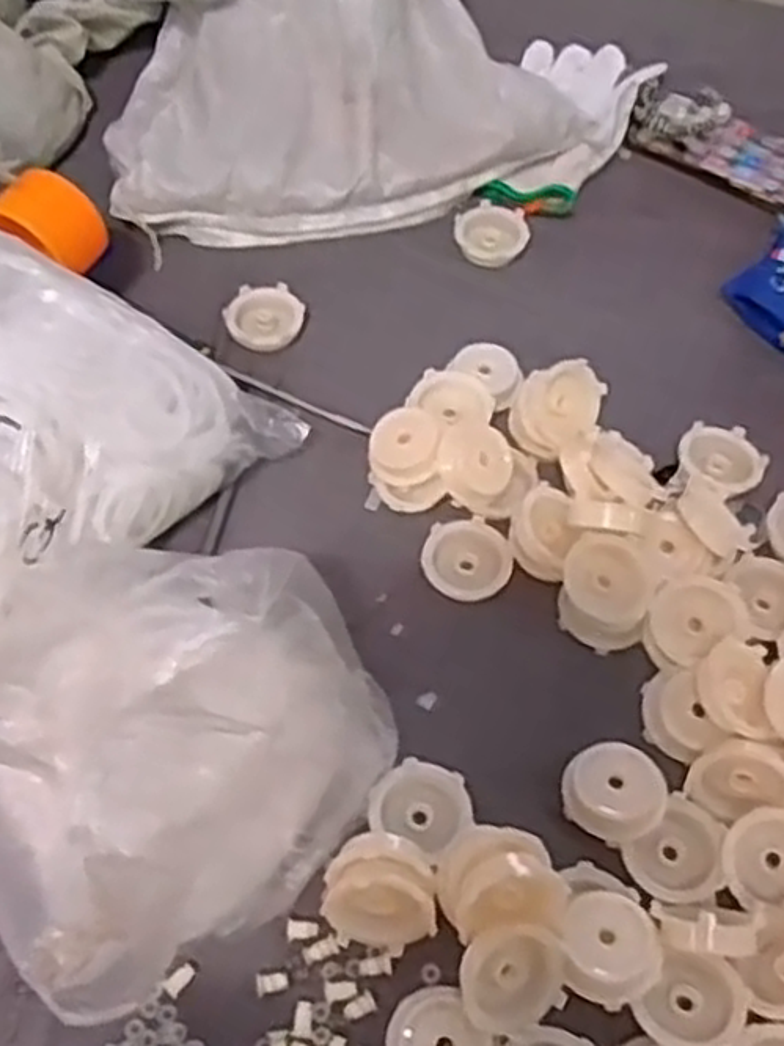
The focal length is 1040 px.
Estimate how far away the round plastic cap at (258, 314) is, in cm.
74.5
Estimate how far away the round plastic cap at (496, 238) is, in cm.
79.5
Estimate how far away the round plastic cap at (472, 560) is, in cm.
64.2
